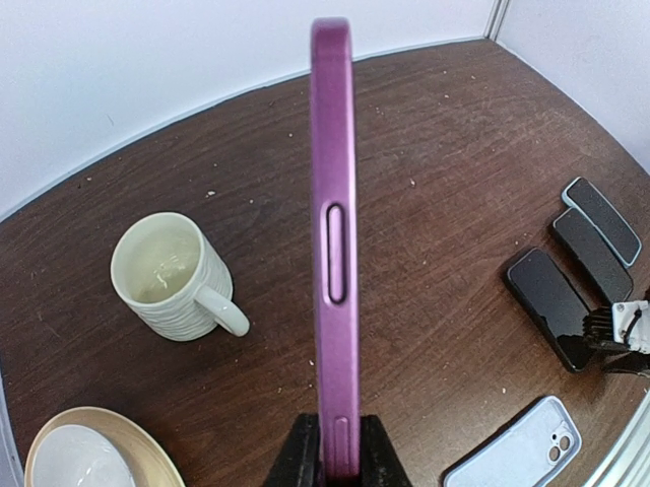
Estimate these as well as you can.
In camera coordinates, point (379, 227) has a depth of 38.3 cm.
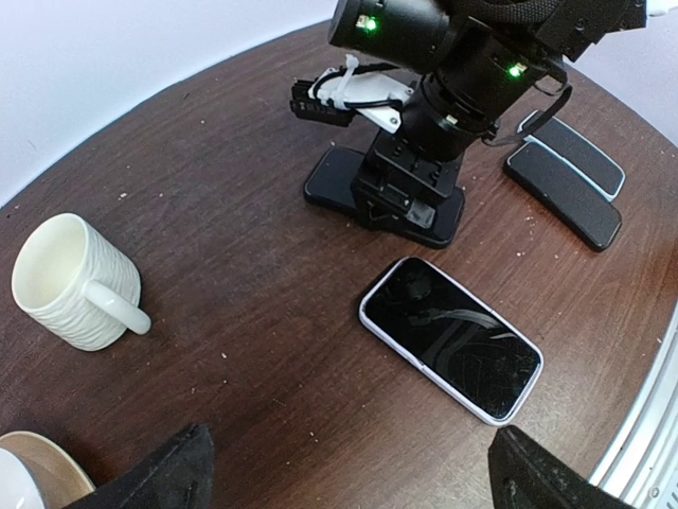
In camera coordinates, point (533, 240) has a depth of 32.4 cm.
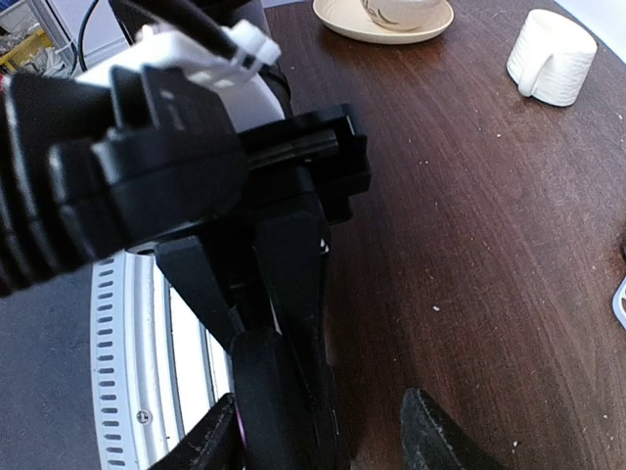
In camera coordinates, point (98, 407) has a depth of 20.5 cm.
